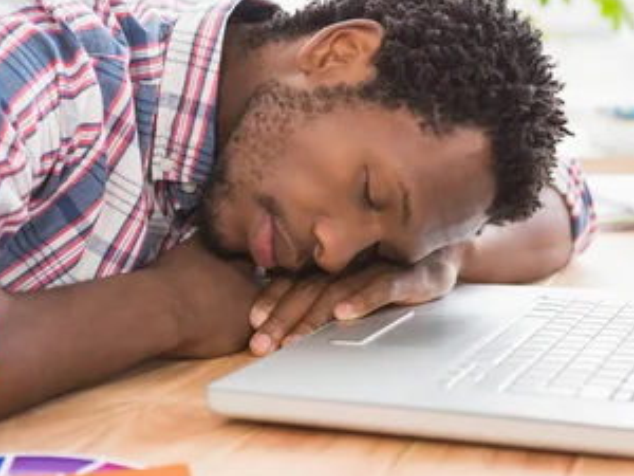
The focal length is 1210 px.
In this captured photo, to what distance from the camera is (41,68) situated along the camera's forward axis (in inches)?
36.3

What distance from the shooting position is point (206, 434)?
2.43ft

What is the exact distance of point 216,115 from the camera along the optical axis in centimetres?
112

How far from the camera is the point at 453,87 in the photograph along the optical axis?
102cm

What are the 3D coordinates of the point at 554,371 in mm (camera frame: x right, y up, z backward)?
(153, -85, -781)

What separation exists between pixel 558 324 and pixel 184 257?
0.31 metres

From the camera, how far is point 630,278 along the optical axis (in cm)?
127

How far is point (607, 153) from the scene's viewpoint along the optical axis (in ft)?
7.63

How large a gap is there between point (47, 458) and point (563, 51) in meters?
2.41

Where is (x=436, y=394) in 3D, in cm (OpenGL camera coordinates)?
(7, -9, -73)

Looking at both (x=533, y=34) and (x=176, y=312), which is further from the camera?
(x=533, y=34)

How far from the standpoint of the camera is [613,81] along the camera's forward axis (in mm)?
2901

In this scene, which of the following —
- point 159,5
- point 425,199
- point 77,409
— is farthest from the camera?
point 159,5

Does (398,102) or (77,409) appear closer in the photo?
(77,409)

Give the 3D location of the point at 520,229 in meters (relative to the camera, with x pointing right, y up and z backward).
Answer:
(0.21, 0.01, -1.27)

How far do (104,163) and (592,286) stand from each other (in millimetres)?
521

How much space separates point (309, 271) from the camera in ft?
3.53

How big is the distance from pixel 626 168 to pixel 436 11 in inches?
47.6

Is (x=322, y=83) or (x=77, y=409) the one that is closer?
(x=77, y=409)

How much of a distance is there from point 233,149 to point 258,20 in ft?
0.77

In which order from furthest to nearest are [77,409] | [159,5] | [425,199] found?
[159,5] → [425,199] → [77,409]

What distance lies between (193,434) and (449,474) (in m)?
0.17

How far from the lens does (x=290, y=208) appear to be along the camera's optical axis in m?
1.01
